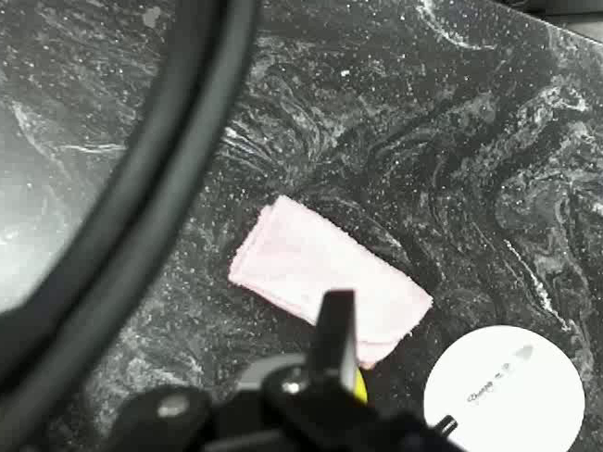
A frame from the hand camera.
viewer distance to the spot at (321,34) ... 52cm
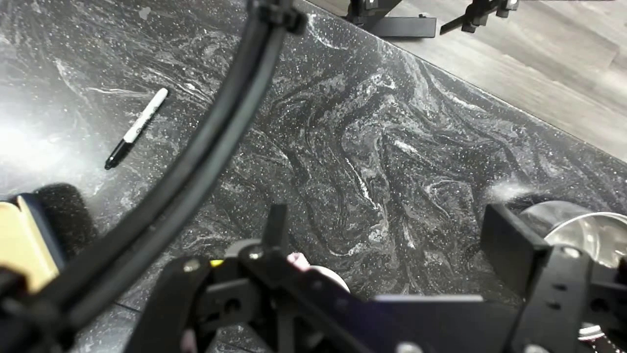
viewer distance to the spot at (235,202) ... 52cm
